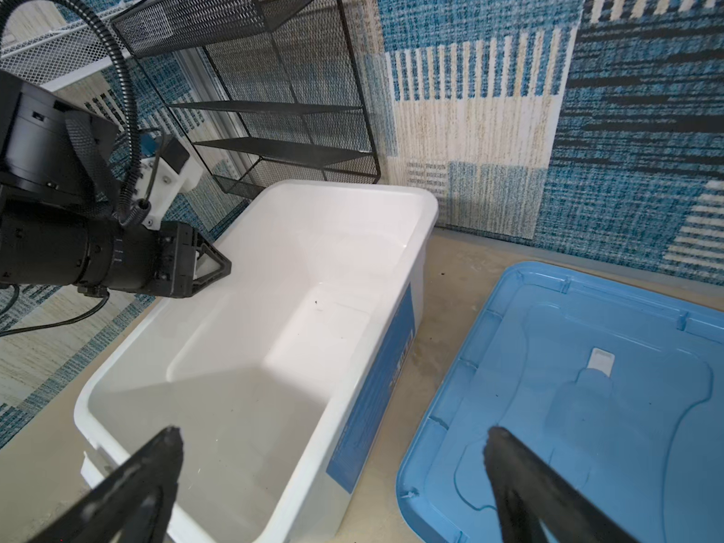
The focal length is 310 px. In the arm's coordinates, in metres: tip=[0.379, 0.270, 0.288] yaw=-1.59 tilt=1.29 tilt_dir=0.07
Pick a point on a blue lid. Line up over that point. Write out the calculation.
Blue lid: pixel (631, 382)
Spot straight below the gripper: below the image
Offset right in the image ≈ 0.236 m
Offset up in the image ≈ 0.118 m
Image right, in the arm's axes = (cos(yaw), sin(yaw)) = (cos(-1.59), sin(-1.59)) = (-0.019, -1.000)
Image up, in the arm's axes = (-sin(yaw), cos(yaw)) = (1.000, -0.019)
Move = offset right · image right + offset up · image up = 0.236 · (-0.019, -1.000) + 0.118 · (1.000, -0.019) = (0.114, -0.238) m
Goal = tip + move = (0.379, 0.270) + (0.114, -0.238) = (0.493, 0.032) m
Distance to move = √(0.114² + (-0.238)²) = 0.264 m
Already lined up (within 0.02 m)? 0.264 ≥ 0.02, so no
